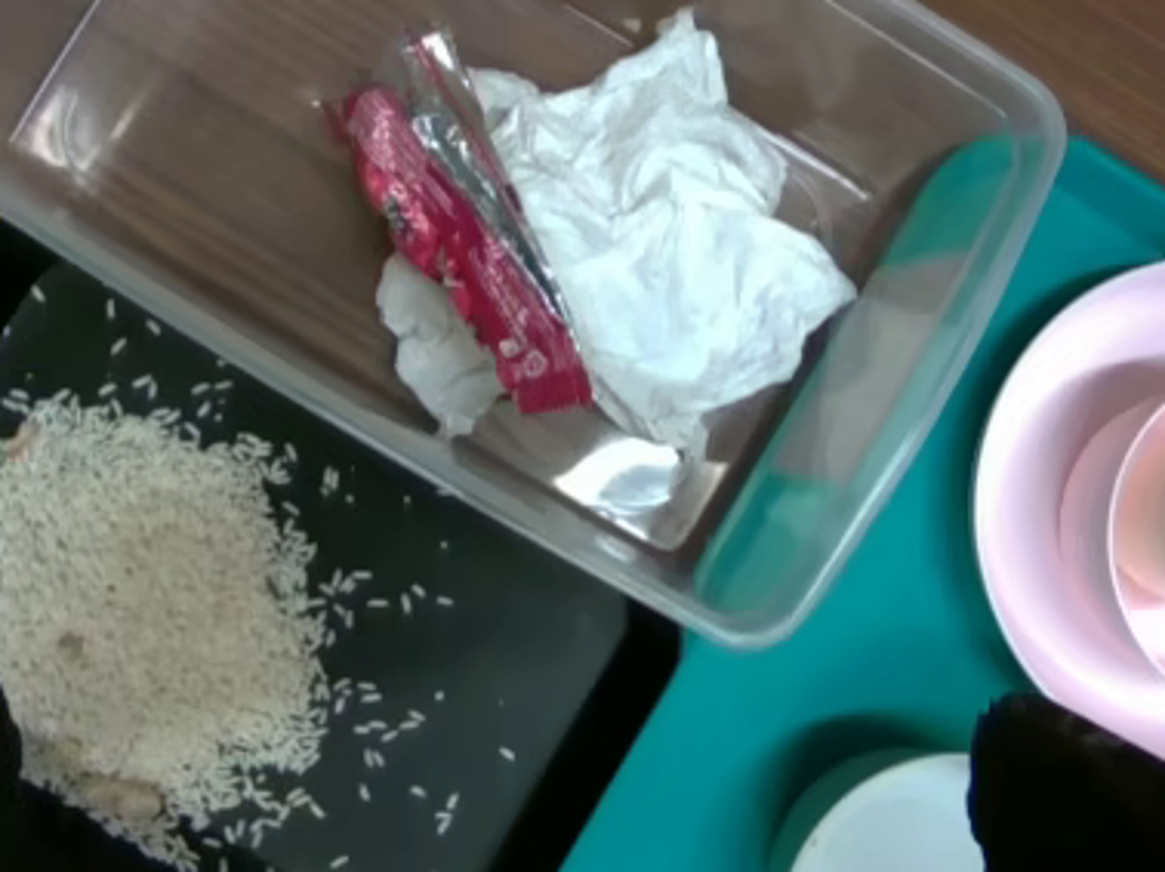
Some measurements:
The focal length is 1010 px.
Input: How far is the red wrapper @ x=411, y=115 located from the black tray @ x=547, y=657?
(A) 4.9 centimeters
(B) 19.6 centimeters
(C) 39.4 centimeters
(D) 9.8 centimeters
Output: (B) 19.6 centimeters
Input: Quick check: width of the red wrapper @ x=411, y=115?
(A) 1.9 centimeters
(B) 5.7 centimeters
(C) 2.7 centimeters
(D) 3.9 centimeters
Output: (D) 3.9 centimeters
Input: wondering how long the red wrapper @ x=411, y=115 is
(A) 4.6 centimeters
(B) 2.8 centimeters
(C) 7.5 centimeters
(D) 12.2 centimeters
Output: (D) 12.2 centimeters
